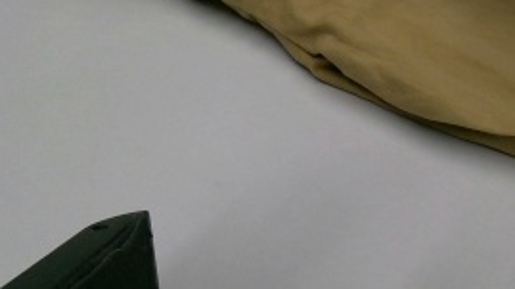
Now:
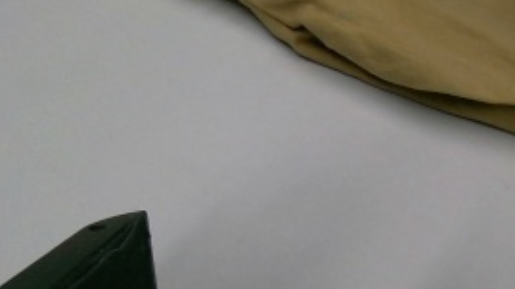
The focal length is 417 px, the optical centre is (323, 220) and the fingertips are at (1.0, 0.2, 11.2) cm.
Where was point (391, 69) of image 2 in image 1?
[405, 100]
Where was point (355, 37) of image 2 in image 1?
[371, 69]
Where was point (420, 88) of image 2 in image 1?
[432, 119]
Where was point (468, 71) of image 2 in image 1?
[476, 102]
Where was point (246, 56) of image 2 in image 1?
[267, 78]
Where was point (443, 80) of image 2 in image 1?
[453, 112]
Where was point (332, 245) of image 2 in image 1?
[340, 256]
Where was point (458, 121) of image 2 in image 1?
[467, 145]
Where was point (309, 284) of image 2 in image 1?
[312, 288]
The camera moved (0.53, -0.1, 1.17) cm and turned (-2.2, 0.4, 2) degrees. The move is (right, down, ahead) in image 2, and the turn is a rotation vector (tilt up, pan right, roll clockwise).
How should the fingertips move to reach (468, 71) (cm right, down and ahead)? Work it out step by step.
Match in image 1: (476, 102)
Lens distortion: small
With the camera's turn undone = (476, 102) rotated by (2.2, -0.4, -2) degrees = (470, 80)
Shift in y = 80 - 71 = 9 px, too small to triangulate
Depth by eye ≈ 19.2 cm
Right of the camera = (x - centre x) × depth / focal length = (468 - 323) × 19.2 / 417 = 6.7 cm
Down from the camera = (y - centre y) × depth / focal length = (71 - 220) × 19.2 / 417 = -6.9 cm
Offset = (right, down, depth) - fingertips = (6.7, -6.9, 19.2) - (1.0, 0.2, 11.2) = (5.7, -7.1, 8.0) cm
Between the fingers? no
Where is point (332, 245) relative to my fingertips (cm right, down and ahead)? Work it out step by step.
Match in image 1: (340, 256)
Lens distortion: small
With the camera's turn undone = (340, 256) rotated by (2.2, -0.4, -2) degrees = (338, 239)
Shift in x = 338 - 332 = 6 px, too small to triangulate
Depth by eye ≈ 15.3 cm
Right of the camera = (x - centre x) × depth / focal length = (332 - 323) × 15.3 / 417 = 0.3 cm
Down from the camera = (y - centre y) × depth / focal length = (245 - 220) × 15.3 / 417 = 0.9 cm
Offset = (right, down, depth) - fingertips = (0.3, 0.9, 15.3) - (1.0, 0.2, 11.2) = (-0.7, 0.7, 4.1) cm
Between the fingers? no
